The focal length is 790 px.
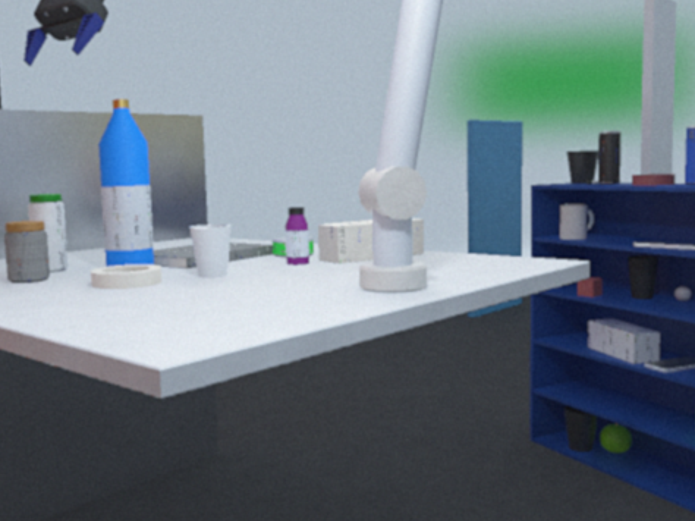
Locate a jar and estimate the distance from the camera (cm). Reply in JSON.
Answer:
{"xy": [54, 226], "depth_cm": 142.4}

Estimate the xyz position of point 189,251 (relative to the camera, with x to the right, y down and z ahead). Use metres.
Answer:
(-0.310, -0.017, 1.542)

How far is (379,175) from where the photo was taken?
1.116m

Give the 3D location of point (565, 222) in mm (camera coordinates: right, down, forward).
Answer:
(571, -100, 2113)

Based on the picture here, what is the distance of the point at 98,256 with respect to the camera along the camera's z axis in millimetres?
1695

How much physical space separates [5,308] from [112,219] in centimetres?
37.5

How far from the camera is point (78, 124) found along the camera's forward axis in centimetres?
180.0

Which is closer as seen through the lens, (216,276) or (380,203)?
(380,203)

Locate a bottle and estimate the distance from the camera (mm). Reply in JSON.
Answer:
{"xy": [296, 238], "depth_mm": 1449}

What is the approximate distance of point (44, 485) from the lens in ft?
5.871

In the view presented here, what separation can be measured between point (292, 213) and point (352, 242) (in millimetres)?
125

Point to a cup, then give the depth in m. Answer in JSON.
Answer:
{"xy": [211, 248], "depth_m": 1.304}

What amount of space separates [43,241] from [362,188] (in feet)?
1.849

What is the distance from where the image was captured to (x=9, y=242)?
1291 mm

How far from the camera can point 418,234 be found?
5.149ft

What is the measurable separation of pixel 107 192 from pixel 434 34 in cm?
65.3

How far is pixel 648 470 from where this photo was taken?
2019 millimetres

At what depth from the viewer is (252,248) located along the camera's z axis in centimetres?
158.6
